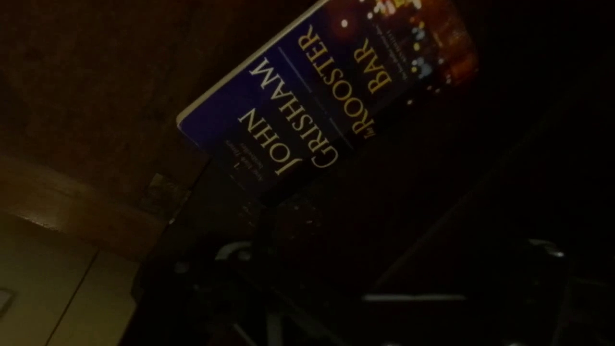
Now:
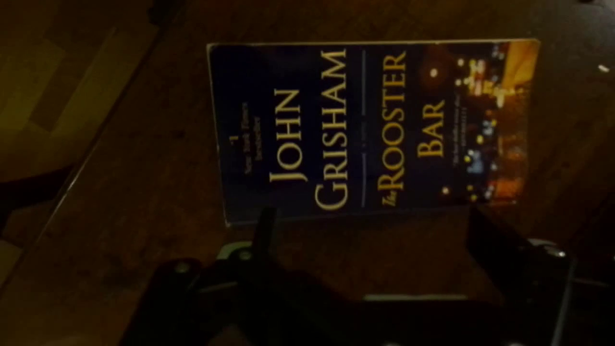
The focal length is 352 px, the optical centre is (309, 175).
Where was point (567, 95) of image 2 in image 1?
out of view
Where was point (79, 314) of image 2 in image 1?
out of view
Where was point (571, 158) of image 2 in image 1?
out of view
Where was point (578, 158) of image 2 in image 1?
out of view
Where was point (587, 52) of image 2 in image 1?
out of view
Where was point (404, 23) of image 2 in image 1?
out of view
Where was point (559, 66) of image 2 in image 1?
out of view
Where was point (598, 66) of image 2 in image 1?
out of view
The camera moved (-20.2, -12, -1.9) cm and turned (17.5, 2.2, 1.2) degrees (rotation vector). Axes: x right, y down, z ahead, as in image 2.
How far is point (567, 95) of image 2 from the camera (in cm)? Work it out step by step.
Match in image 1: out of view, so can't triangulate
Estimated depth ≈ 25.0 cm
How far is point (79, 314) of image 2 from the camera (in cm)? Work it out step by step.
Match in image 1: out of view, so can't triangulate
Estimated depth ≈ 23.9 cm
